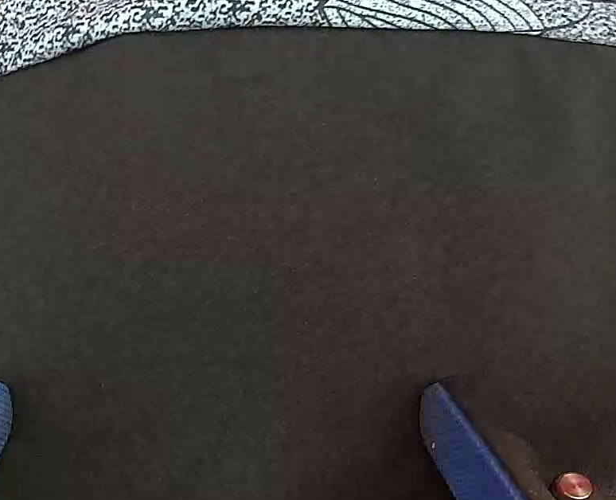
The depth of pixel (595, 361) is 0.13 m.
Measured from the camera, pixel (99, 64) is 0.13 m away.
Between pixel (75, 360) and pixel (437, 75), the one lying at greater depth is pixel (437, 75).
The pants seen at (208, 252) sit 0.12 m from the camera.
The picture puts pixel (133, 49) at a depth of 0.14 m.
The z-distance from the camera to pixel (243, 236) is 0.13 m.
